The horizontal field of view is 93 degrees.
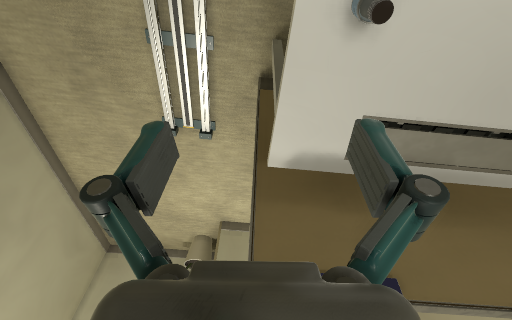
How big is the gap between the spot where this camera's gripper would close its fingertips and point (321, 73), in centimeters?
34.4

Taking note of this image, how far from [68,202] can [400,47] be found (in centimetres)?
214.0

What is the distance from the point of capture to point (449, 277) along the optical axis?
52.9 centimetres

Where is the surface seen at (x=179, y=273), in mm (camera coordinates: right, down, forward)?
(-21, 32, 69)

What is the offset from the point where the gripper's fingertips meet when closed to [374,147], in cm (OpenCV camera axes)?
(4.9, 0.7, -2.8)

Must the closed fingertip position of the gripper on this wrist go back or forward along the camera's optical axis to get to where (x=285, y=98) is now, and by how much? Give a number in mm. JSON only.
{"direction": "forward", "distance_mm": 328}

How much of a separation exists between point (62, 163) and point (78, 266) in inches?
34.23

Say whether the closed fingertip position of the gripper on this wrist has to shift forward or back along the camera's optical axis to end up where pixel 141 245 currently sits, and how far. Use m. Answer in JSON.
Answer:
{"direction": "back", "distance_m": 0.059}

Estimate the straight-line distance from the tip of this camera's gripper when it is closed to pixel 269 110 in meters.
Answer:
0.86

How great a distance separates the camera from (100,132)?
1463 mm

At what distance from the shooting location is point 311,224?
0.60m

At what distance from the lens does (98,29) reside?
42.58 inches

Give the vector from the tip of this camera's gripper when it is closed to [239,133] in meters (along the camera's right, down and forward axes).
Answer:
(-0.099, -0.143, 1.300)

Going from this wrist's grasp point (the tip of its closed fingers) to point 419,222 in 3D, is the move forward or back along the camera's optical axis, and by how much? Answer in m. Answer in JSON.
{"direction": "back", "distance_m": 0.048}

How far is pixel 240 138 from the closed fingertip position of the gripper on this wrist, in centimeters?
133.3

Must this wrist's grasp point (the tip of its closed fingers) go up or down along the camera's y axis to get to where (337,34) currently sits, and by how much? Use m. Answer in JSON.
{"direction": "up", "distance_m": 0.186}

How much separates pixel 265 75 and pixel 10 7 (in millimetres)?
1119

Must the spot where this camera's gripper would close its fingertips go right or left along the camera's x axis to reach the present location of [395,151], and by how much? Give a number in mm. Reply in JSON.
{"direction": "right", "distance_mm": 57}

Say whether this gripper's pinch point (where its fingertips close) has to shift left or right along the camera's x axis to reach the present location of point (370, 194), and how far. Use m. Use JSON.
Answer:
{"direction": "right", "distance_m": 0.048}

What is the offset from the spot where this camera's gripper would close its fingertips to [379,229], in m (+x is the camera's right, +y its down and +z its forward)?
(0.036, 0.034, -0.058)
